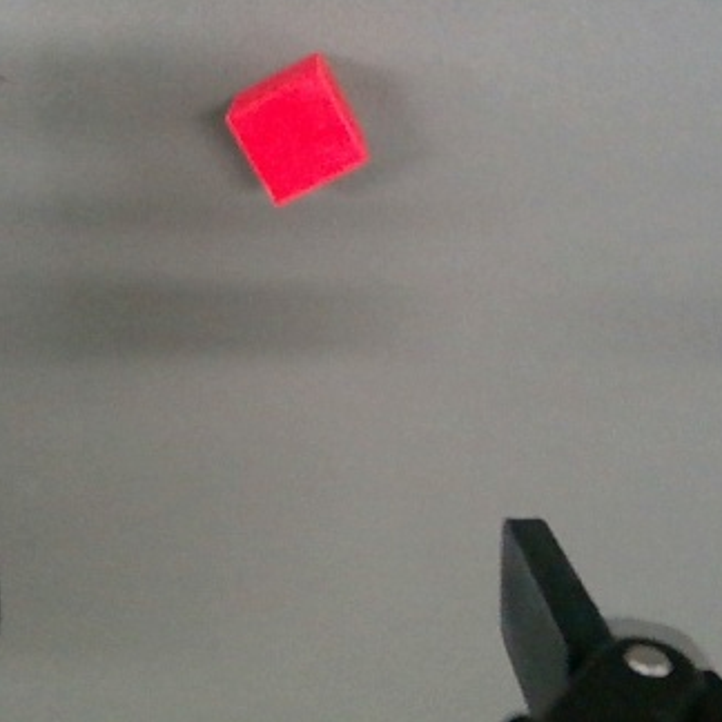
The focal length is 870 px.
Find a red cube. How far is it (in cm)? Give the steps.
Position in the image: (295, 130)
Endpoints: (270, 79), (325, 183)
Apparent size = √((325 − 270)² + (183 − 79)²) = 118 px
True size ≈ 4.0 cm
Distance from the camera = focal length × true size / apparent size = 870 × 4.0 / 118 = 29.5 cm
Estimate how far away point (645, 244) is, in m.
0.327
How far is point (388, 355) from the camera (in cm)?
34.7
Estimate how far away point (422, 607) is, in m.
0.395
